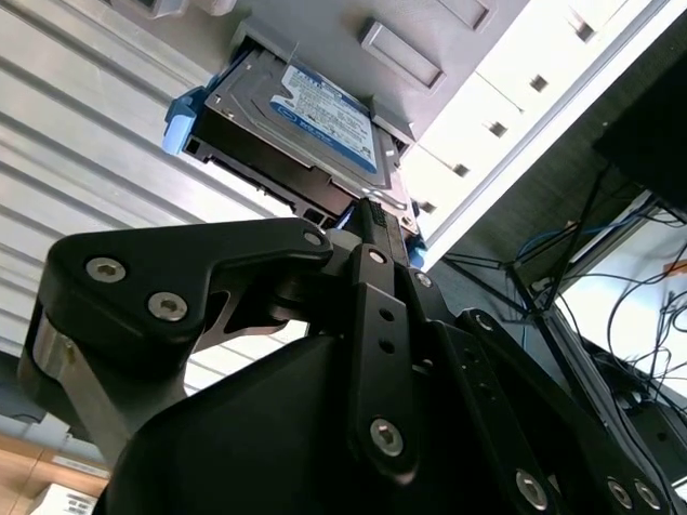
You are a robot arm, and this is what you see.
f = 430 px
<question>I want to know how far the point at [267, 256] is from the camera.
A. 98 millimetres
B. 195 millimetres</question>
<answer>A. 98 millimetres</answer>
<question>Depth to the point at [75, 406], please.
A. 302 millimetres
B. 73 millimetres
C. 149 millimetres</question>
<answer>B. 73 millimetres</answer>
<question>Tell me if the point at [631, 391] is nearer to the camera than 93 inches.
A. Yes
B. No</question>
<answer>A. Yes</answer>
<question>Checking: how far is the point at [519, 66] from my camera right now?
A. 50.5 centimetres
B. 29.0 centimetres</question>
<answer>B. 29.0 centimetres</answer>
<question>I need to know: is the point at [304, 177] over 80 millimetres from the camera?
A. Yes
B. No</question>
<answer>A. Yes</answer>
